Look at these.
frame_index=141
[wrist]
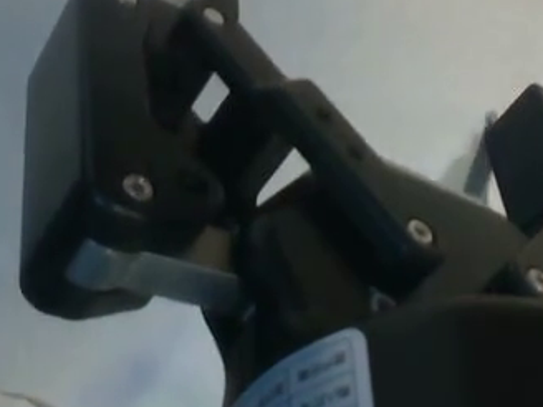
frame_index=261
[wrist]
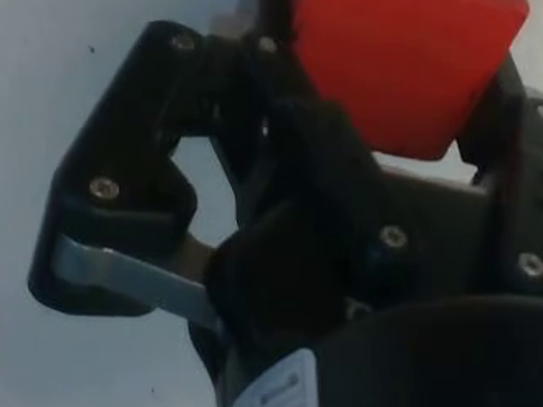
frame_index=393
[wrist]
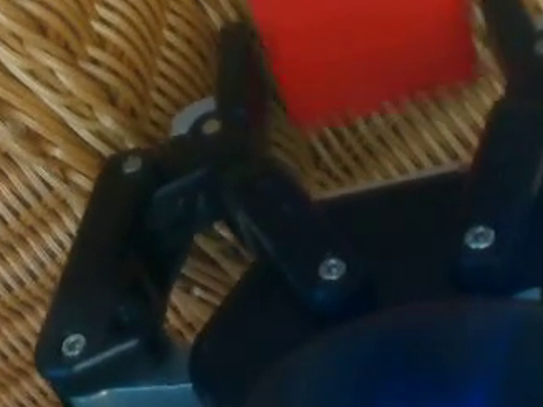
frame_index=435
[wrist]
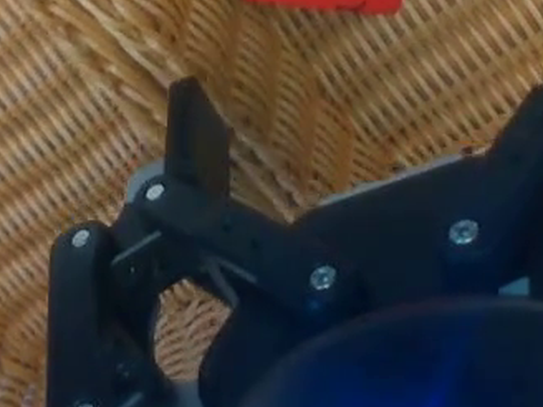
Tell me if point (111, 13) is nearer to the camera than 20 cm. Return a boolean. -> False
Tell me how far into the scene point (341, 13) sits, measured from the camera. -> About 38.5 cm
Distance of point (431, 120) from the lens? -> About 41.3 cm
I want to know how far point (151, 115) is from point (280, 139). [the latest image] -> About 5.1 cm
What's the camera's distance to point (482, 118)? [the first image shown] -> About 41.5 cm
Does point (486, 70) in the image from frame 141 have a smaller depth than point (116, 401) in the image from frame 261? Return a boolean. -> True
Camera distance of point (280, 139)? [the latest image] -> About 37.3 cm
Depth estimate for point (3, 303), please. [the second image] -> About 44.3 cm
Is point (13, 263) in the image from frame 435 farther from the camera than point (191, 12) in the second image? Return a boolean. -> True
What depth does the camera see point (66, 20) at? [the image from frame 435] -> About 32.8 cm
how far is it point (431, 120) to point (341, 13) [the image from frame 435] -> About 6.1 cm
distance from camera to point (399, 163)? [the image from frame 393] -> About 34.1 cm
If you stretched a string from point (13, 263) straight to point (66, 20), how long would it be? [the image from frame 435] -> About 16.5 cm
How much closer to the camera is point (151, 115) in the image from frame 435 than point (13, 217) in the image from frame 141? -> 10.7 cm
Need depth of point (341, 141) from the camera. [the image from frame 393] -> About 33.5 cm
